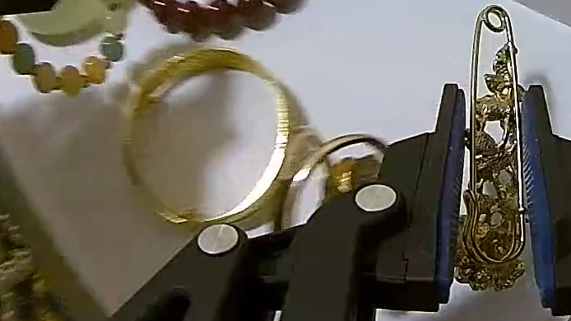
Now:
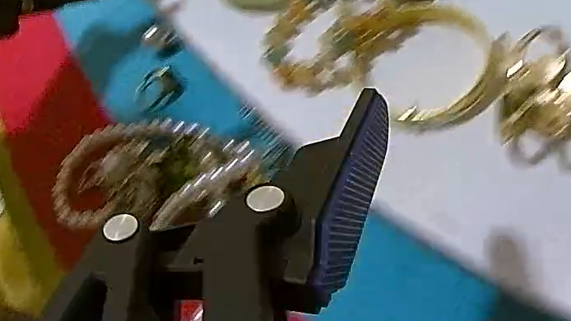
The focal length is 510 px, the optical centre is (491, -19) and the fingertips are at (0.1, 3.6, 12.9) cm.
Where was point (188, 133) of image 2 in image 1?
out of view
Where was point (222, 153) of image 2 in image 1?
[9, 242]
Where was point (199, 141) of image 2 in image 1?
out of view
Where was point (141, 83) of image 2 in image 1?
out of view
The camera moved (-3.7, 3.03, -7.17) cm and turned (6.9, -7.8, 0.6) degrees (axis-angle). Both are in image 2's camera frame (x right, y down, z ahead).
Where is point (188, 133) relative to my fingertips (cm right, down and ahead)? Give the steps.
Same point in image 1: out of view, so can't triangulate
Estimated depth ≈ 17.3 cm
Right of the camera ≈ -12.2 cm
Down from the camera ≈ 6.2 cm
From the fingertips = (right, down, depth) − fingertips = (-12.2, 6.2, 17.3) − (0.1, 3.6, 12.9) = (-12.3, 2.6, 4.4) cm
Between the fingers? no
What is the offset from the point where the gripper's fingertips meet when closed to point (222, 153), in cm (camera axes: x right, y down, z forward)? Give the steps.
Same point in image 1: (9, 242)
Lens distortion: too large to triangulate
Estimated depth ≈ 16.8 cm
Right of the camera ≈ -10.3 cm
Down from the camera ≈ 6.6 cm
From the fingertips = (right, down, depth) − fingertips = (-10.3, 6.6, 16.8) − (0.1, 3.6, 12.9) = (-10.4, 3.0, 3.9) cm
Between the fingers? no
